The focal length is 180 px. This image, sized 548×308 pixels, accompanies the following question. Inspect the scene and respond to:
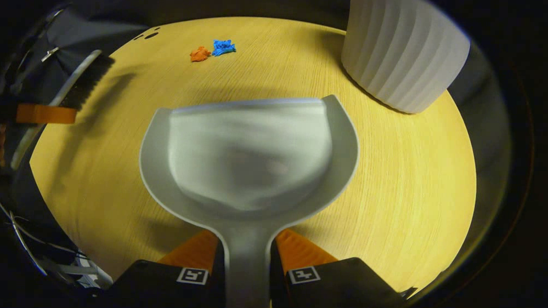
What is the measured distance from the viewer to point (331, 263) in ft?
0.238

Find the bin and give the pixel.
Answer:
(401, 40)

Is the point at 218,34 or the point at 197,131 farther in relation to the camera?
the point at 218,34

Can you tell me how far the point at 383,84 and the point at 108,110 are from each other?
41.4 centimetres

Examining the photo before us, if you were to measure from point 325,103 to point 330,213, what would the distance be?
122mm

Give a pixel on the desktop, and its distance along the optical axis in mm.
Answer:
(387, 177), 158 mm

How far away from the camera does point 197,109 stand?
168 millimetres

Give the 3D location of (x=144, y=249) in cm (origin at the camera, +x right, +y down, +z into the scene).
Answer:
(-11.9, 10.9, 11.1)

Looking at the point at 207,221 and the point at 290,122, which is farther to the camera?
the point at 290,122

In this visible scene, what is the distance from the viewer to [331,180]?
14.2cm

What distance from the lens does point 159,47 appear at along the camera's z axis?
0.878 ft

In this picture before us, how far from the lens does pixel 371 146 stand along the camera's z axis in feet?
0.573

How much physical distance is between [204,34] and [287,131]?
0.341 m

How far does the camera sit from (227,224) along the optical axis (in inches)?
4.73

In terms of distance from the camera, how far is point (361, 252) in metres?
0.124

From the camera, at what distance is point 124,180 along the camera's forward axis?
140mm

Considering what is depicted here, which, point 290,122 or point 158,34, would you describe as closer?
point 290,122

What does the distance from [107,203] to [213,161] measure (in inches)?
5.81

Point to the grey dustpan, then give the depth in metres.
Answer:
[250,161], 0.156 metres

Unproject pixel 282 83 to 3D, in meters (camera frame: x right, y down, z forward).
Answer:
(0.013, -0.102, 0.209)
